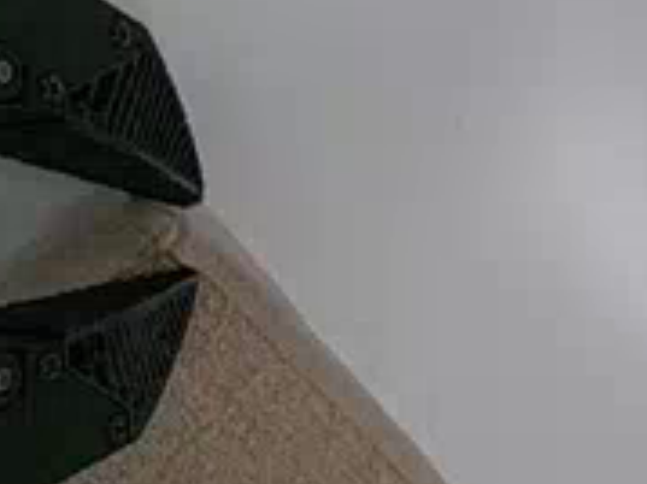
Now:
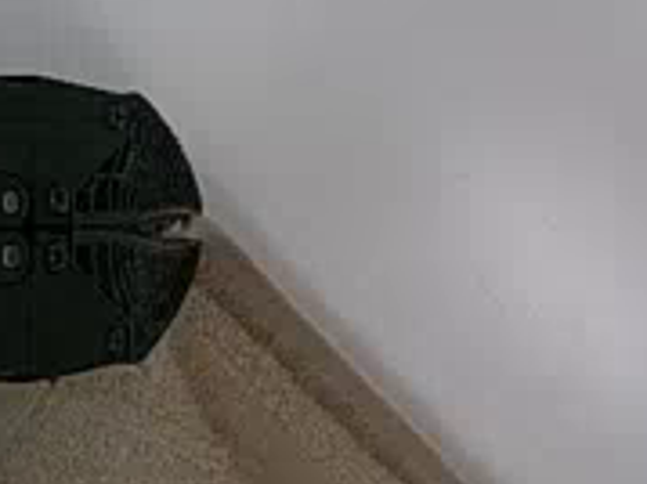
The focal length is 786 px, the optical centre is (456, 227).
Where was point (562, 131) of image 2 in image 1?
[602, 78]
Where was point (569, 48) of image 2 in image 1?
out of view
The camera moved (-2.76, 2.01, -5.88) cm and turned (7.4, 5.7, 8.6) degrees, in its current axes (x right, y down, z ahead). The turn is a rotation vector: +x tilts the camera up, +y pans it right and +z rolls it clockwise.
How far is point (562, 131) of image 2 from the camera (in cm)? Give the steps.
Same point in image 1: (602, 78)
Lens distortion: small
Without the rotation = (602, 78) rotated by (-7.4, -5.7, -8.6) degrees = (505, 168)
Shift in x = 505 - 562 = -57 px
Pixels from centre = 505 - 456 = 49 px
Depth = (focal length * move right - pixels from centre * move ahead) / shift = (786 * (-2.76) - 49 * (-5.88)) / (-57) = (-2169.36 - (-288.12)) / (-57) = -1881.24 / (-57) = 33.0 cm
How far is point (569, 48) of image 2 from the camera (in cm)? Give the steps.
Same point in image 1: out of view, so can't triangulate
Depth: about 34.5 cm
